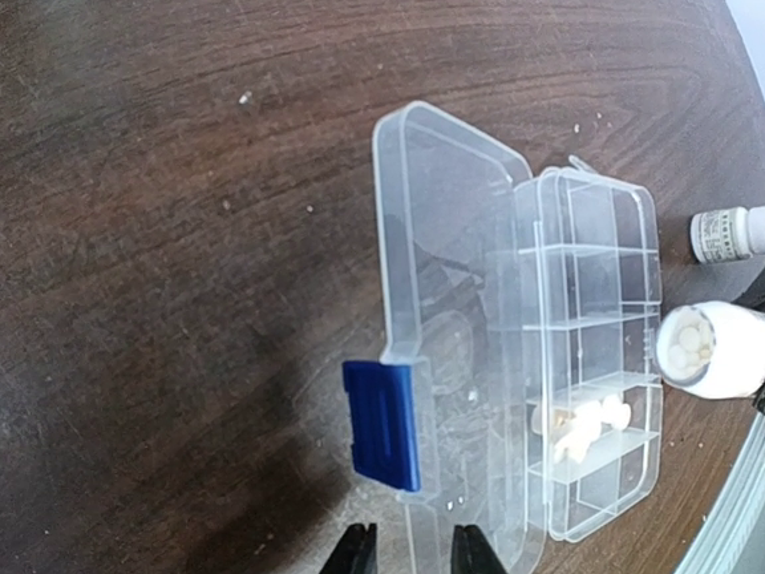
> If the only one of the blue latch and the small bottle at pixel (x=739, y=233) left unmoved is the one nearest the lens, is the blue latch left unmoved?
yes
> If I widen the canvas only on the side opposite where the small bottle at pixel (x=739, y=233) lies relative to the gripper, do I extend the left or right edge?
left
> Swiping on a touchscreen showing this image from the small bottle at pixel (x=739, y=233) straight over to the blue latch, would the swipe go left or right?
left
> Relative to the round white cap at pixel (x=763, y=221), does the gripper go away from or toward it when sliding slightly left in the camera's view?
away from
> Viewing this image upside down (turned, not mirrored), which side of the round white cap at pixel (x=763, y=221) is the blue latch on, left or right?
right
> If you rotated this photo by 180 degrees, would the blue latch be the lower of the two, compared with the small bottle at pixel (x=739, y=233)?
no
